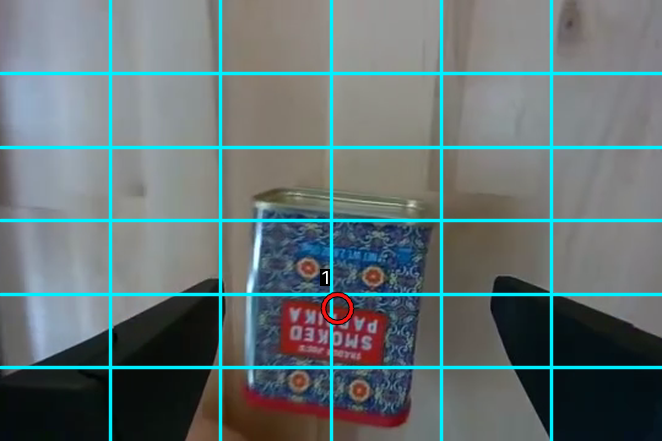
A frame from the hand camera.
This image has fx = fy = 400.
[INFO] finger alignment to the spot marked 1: Left by 0.5 centimeters / down by 1.9 centimeters
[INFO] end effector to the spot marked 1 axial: 2.3 centimeters
